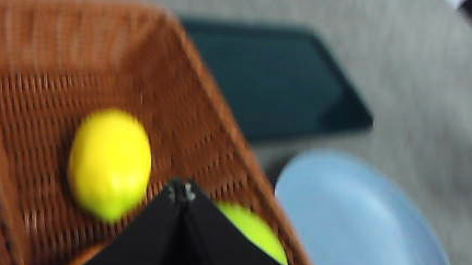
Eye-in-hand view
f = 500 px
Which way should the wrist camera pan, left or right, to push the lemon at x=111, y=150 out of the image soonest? right
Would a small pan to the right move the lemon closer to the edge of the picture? yes
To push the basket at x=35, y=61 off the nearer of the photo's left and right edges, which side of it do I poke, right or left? right
